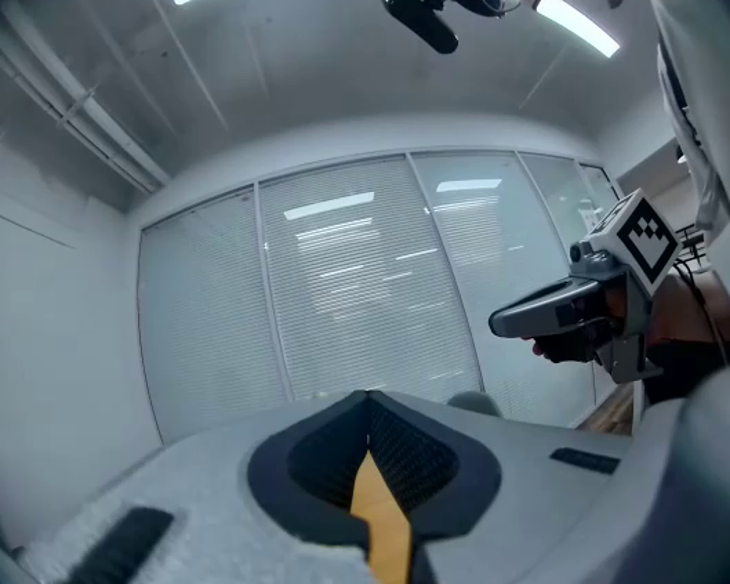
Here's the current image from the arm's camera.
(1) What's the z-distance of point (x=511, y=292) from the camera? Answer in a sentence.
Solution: The depth is 117.0 cm.
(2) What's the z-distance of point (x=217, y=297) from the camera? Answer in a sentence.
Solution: The depth is 110.3 cm.
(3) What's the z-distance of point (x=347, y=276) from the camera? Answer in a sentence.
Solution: The depth is 115.2 cm.
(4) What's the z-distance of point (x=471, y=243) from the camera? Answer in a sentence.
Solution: The depth is 121.5 cm.
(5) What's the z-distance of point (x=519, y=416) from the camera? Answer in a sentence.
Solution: The depth is 102.7 cm.
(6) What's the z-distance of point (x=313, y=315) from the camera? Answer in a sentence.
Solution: The depth is 111.0 cm.
